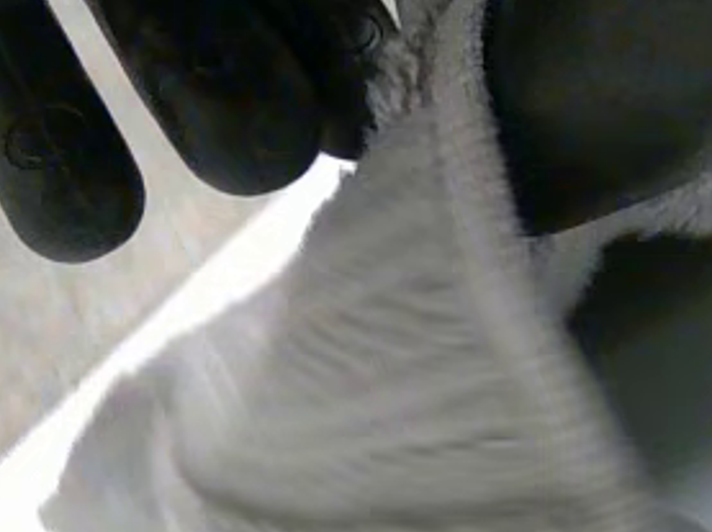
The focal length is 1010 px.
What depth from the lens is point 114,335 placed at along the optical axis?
0.58 meters

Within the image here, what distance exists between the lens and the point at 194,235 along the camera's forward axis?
23.36 inches

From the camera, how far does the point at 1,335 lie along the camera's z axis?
0.55m

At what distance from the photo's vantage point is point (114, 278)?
1.884 feet

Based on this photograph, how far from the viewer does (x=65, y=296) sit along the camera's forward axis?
563 mm
